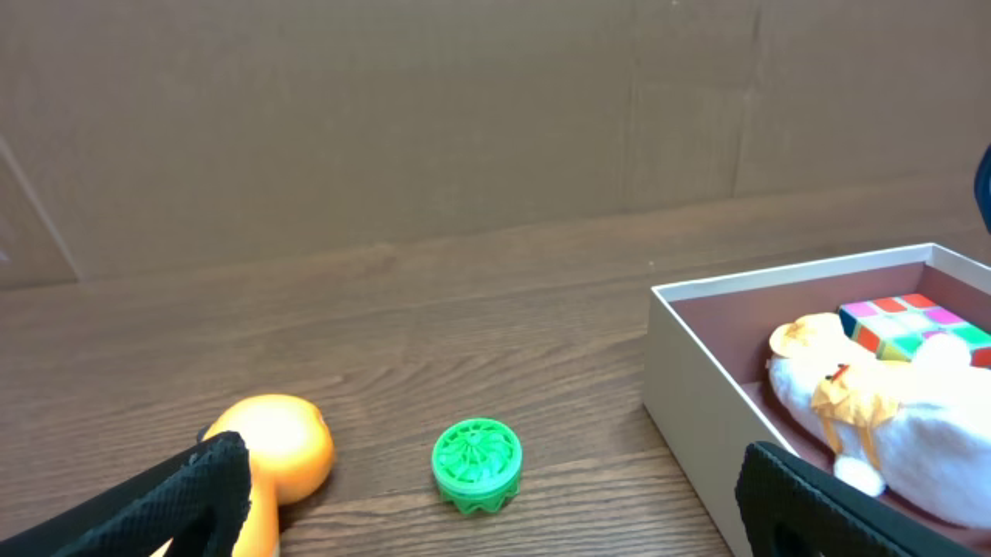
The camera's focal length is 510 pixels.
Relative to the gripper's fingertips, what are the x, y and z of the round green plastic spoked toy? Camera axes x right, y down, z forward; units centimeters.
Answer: (-1.1, 6.3, 19.2)
